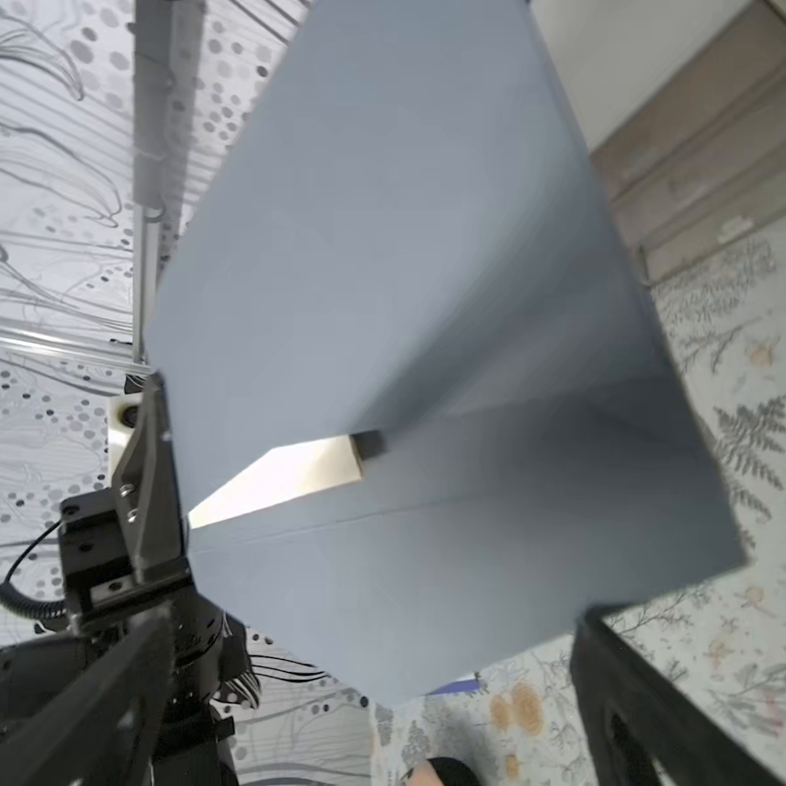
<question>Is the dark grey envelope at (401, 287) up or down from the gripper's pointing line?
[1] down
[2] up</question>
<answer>2</answer>
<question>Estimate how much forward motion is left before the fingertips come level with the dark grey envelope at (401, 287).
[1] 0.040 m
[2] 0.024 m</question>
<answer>1</answer>
